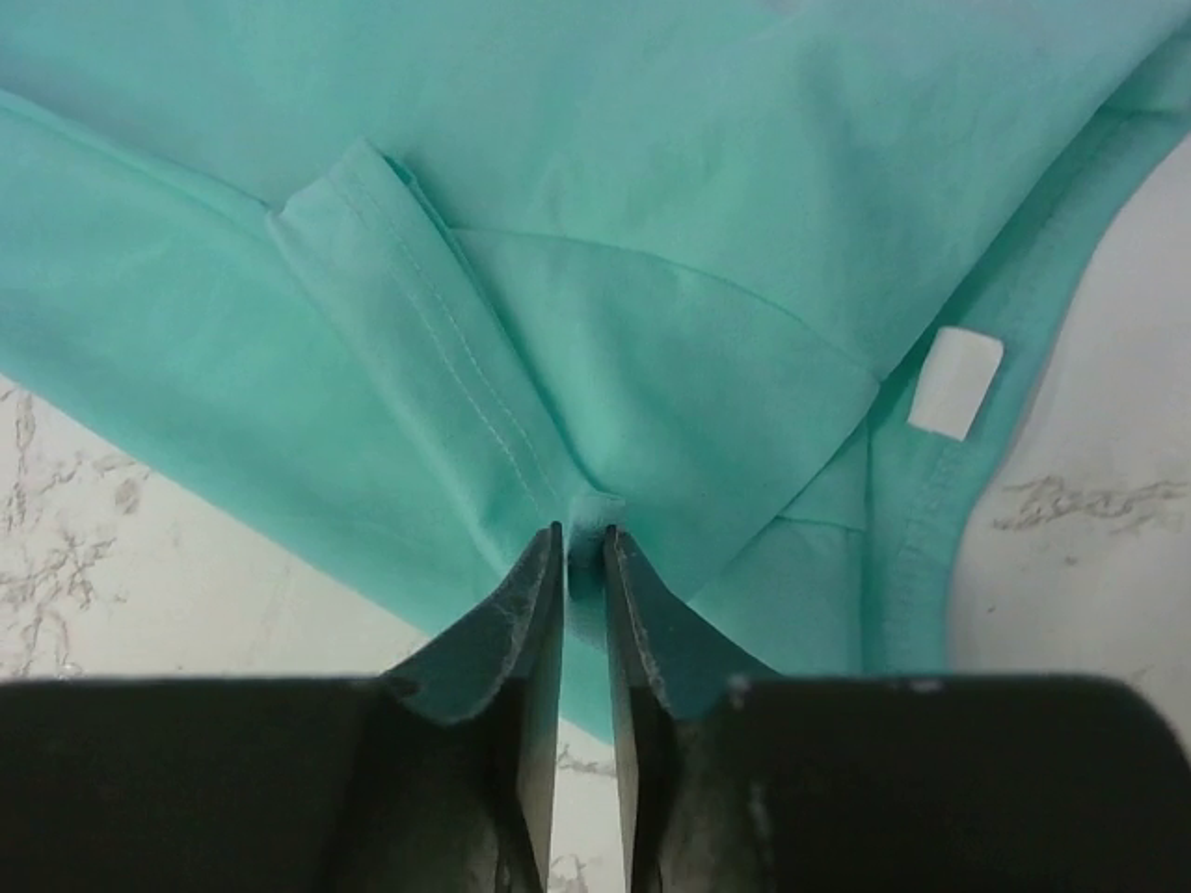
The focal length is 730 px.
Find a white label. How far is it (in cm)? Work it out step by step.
Location: (957, 376)
Edge pixels: (932, 432), (975, 333)
Size in pixels = sqrt((975 - 932)^2 + (432 - 333)^2) = 108 px
True size: about 2.6 cm
Distance = focal length * true size / size in pixels = 730 * 2.6 / 108 = 17.6 cm
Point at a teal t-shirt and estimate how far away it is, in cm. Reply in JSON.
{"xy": [428, 279], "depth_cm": 20.7}
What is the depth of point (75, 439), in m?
0.283
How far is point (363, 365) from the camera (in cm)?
21.1
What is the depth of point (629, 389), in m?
0.192
